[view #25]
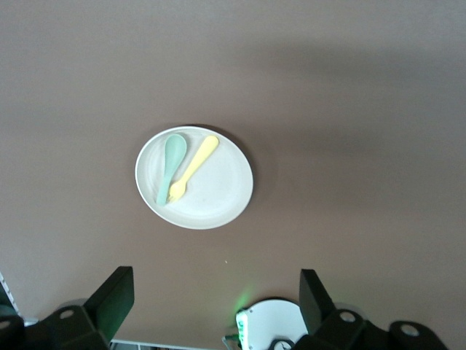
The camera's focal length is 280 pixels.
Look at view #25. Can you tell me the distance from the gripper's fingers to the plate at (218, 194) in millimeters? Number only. 351
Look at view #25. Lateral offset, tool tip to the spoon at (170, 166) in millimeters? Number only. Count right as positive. -99
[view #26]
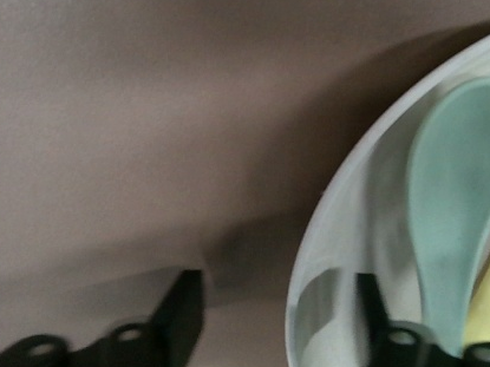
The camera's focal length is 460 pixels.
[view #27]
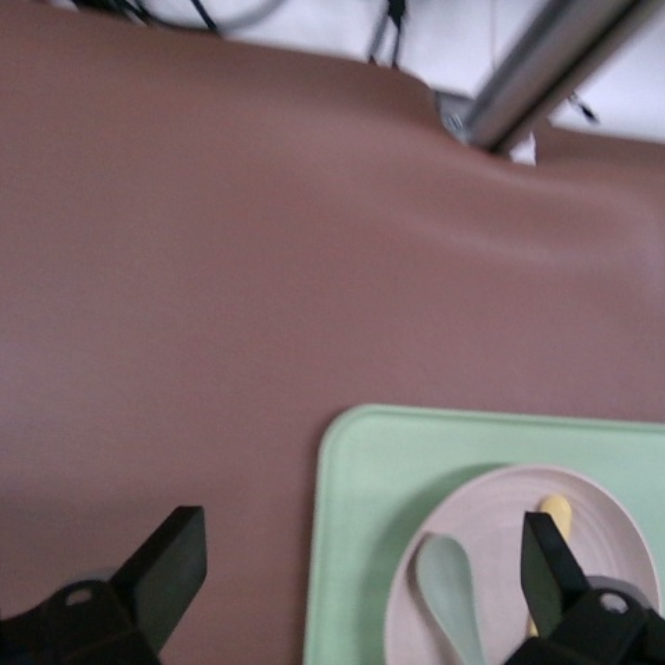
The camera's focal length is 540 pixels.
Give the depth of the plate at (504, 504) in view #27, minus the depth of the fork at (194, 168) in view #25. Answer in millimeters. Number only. -120
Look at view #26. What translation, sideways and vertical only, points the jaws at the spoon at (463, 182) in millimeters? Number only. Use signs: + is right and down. 60, -50
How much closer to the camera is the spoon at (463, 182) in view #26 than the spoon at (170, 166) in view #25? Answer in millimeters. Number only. 328
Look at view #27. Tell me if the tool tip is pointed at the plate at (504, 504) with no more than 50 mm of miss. no
